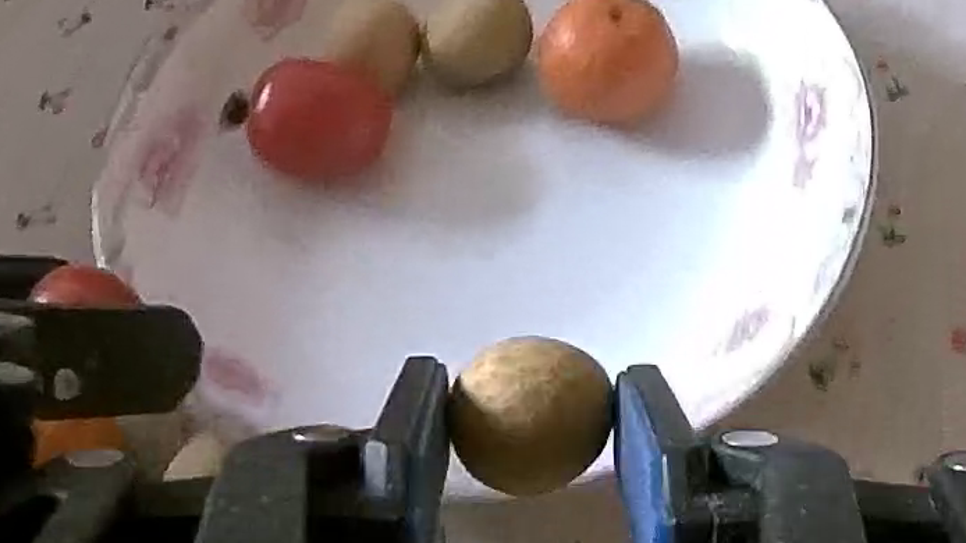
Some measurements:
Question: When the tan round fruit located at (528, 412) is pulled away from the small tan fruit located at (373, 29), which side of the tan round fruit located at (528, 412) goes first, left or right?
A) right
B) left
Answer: A)

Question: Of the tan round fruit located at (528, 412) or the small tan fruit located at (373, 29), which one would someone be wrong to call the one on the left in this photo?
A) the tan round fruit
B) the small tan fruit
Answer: A)

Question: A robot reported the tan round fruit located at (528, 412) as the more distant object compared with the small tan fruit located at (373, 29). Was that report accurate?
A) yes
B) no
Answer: B)

